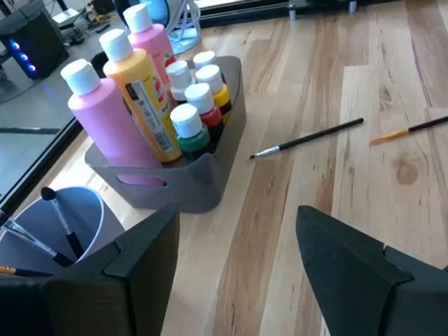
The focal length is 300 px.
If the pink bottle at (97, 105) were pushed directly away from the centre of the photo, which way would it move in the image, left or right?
left

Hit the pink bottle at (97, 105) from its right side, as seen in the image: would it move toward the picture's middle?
no

